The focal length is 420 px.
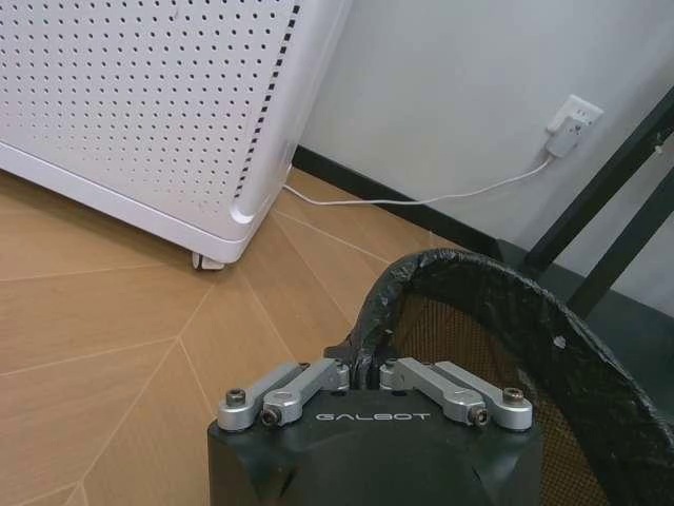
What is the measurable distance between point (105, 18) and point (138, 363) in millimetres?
399

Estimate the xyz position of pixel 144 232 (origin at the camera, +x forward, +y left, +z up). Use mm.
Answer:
(687, 322, 43)

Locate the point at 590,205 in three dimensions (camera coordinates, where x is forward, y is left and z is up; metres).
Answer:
(0.880, -0.536, 0.114)

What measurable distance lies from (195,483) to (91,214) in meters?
0.460

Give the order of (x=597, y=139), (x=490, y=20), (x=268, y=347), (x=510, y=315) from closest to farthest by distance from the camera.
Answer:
1. (x=510, y=315)
2. (x=268, y=347)
3. (x=490, y=20)
4. (x=597, y=139)

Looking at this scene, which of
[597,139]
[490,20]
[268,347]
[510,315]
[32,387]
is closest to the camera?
[510,315]

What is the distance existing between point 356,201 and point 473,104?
0.355m

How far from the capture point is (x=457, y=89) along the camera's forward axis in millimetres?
928

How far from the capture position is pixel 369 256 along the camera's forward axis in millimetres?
911

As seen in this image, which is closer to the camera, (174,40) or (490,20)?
(174,40)

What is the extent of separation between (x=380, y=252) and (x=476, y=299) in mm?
670

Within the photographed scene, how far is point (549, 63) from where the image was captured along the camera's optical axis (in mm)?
873

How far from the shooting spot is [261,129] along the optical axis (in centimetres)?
50.8

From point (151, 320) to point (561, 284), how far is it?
2.936 feet

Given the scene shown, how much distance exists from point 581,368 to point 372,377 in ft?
0.488

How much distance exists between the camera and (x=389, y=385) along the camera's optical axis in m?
0.192

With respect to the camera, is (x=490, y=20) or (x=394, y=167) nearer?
(x=490, y=20)

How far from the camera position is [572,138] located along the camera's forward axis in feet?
2.998

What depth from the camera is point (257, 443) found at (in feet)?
0.451

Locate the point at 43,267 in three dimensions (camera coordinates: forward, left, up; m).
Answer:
(0.559, 0.400, -0.012)

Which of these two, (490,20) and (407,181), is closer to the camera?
(490,20)

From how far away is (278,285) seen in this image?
0.725m

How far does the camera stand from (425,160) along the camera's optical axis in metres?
1.028
